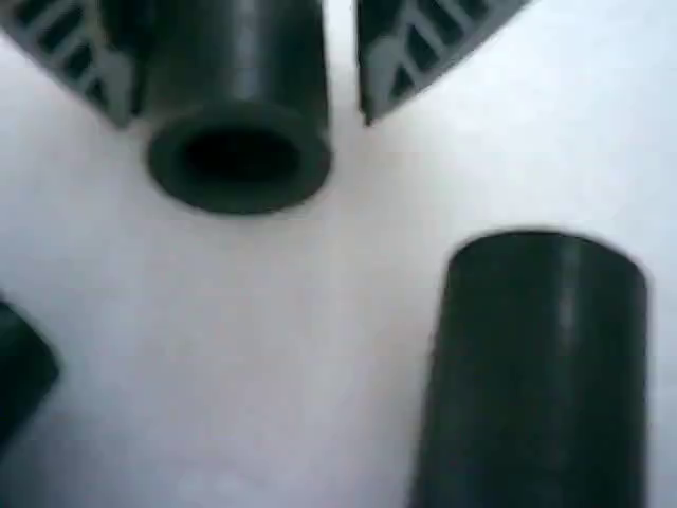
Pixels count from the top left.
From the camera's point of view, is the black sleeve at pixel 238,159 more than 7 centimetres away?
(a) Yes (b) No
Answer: a
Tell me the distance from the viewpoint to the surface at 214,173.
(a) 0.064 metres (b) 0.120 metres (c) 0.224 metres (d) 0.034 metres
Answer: b
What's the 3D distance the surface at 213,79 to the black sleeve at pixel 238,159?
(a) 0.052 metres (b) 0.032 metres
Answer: b
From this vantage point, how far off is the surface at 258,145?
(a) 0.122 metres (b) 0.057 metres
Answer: a
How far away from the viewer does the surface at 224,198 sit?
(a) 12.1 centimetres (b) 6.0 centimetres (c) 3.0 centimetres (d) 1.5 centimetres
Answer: a
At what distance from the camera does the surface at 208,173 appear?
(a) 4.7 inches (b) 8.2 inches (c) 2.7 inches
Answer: a
